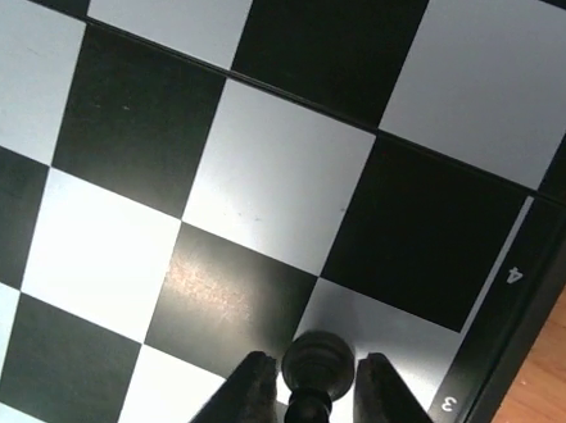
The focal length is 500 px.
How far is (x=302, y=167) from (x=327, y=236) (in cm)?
1.5

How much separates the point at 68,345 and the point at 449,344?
0.087m

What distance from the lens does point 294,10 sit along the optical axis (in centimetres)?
9.5

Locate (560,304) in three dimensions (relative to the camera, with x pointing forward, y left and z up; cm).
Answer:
(11.3, -6.5, -2.2)

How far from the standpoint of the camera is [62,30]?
0.105 m

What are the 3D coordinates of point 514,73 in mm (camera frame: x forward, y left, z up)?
(90, -43, 26)

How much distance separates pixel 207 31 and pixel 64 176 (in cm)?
4.5

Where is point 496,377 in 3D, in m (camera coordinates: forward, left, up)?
(0.103, -0.045, -0.035)

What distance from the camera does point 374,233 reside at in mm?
101

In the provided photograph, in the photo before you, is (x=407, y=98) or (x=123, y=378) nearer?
(x=407, y=98)

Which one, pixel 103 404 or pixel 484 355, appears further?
pixel 103 404

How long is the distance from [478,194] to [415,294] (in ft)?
0.079

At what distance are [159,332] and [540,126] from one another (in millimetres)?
91

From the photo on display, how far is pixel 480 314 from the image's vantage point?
0.101 m

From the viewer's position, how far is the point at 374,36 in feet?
0.306

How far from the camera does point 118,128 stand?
0.107 m

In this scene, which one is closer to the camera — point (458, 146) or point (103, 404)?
point (458, 146)

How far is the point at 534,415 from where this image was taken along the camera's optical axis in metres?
0.120

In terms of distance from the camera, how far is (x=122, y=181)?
110 millimetres

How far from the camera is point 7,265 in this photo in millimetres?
120

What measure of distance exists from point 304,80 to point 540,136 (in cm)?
4.6
